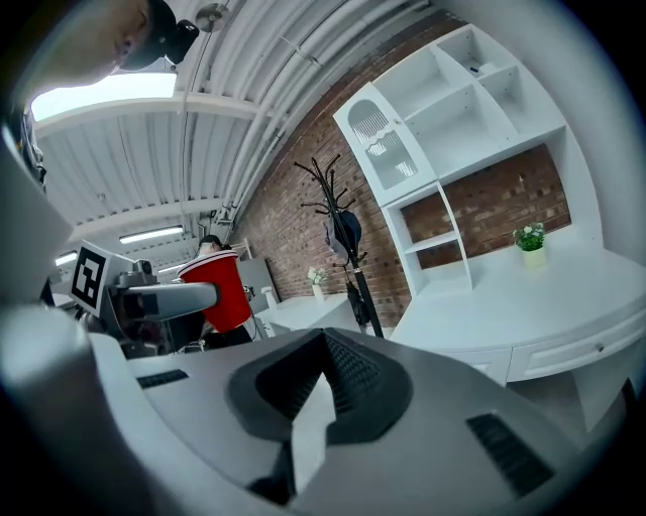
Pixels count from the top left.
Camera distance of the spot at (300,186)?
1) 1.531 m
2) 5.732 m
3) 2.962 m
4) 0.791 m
1
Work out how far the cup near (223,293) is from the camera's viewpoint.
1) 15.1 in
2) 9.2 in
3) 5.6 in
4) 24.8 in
3
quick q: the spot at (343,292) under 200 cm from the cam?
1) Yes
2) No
1
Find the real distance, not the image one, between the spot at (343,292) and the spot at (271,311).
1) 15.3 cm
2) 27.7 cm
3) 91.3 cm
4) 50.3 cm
3
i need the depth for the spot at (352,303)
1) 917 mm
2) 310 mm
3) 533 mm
1
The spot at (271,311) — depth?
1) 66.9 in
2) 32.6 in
1
